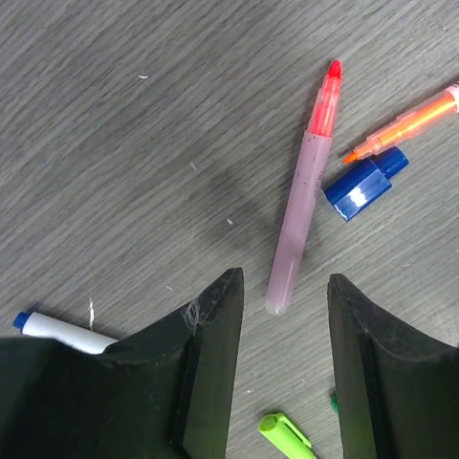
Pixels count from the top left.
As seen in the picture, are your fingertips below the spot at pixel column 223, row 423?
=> No.
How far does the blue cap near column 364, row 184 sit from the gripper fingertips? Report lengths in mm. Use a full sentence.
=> Measured at the fingertips, my distance to the blue cap near column 364, row 184 is 48 mm.
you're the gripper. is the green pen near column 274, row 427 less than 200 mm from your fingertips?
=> Yes
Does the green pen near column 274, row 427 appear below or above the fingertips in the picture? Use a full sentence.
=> In the picture, the green pen near column 274, row 427 is below the fingertips.
